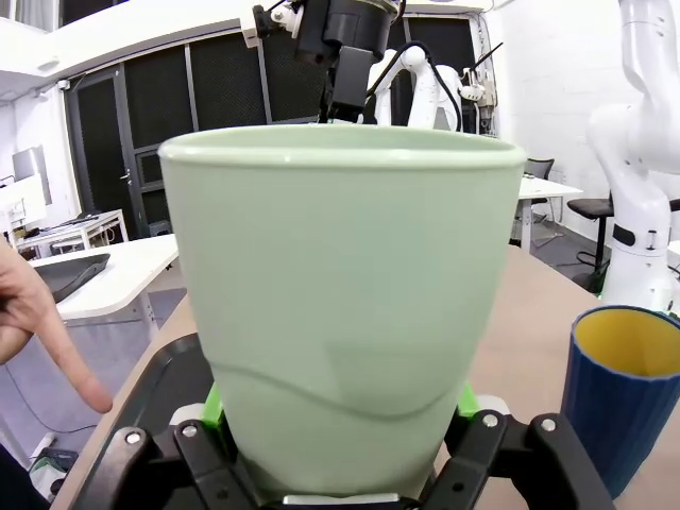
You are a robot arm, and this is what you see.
How far is the surface at <449, 479> away from the surface at <561, 40> in feet? Digits only. -> 13.5
What's the 3D distance the surface at <648, 200> to the surface at <122, 94> in feet? Digits only. -> 16.7
Estimate the camera's range to the surface at <126, 124>. (in feet) Digits only. -> 13.3
Guess how far the surface at <648, 200> is from the lens. (in feet) Digits only. -> 1.6
Guess how far the surface at <124, 109> is from the lens. (in feet) Digits only. -> 13.1
